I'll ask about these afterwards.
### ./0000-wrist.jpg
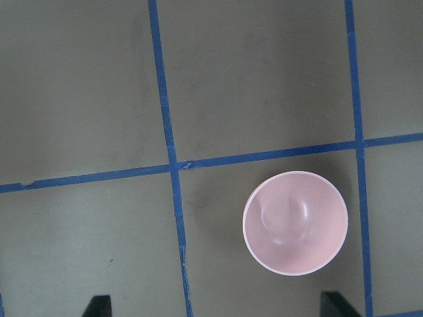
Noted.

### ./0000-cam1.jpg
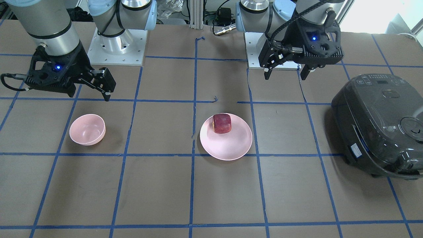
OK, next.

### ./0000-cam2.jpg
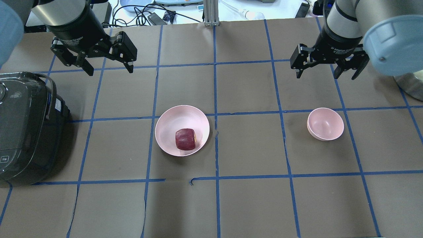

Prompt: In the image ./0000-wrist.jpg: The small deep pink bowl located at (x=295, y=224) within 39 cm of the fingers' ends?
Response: Yes

